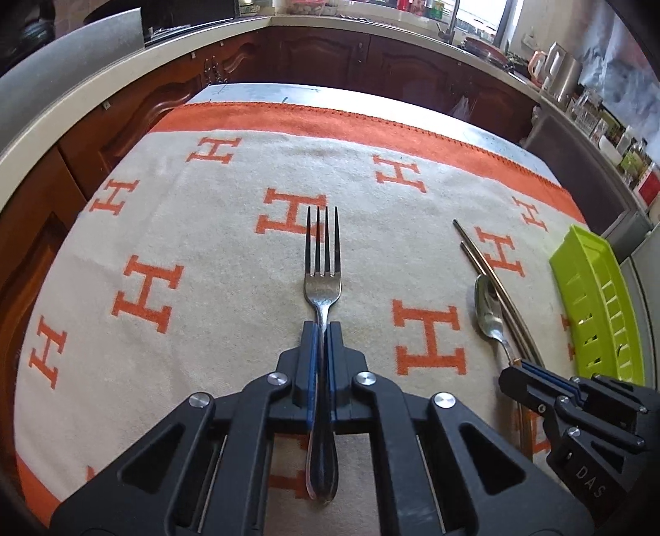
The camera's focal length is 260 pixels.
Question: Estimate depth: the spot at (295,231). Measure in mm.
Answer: Estimated at 166 mm.

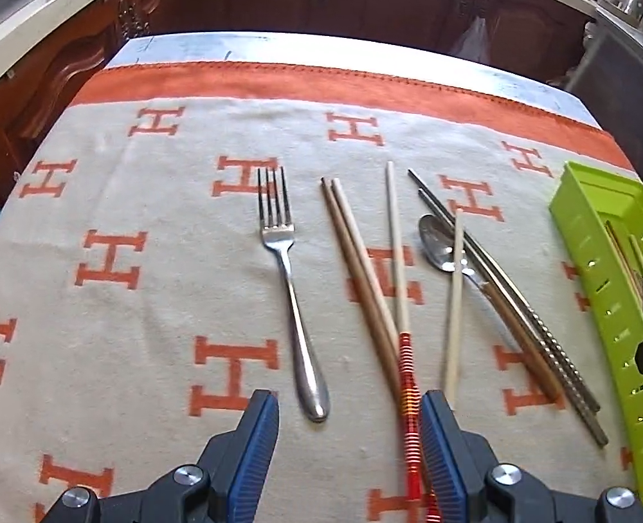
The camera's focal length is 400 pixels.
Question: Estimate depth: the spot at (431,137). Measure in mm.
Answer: Estimated at 342 mm.

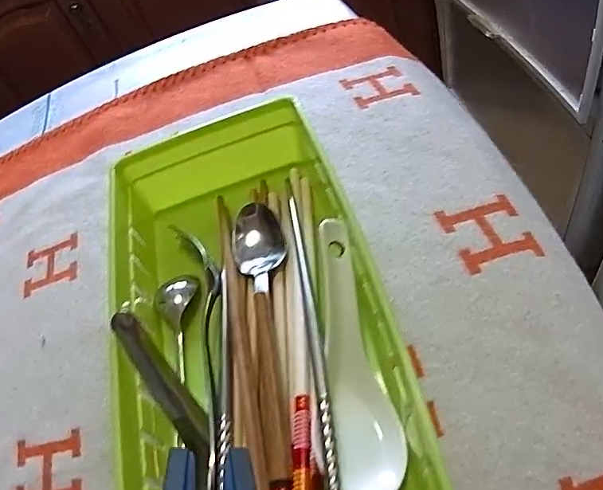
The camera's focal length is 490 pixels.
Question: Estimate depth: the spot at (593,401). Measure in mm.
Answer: Estimated at 185 mm.

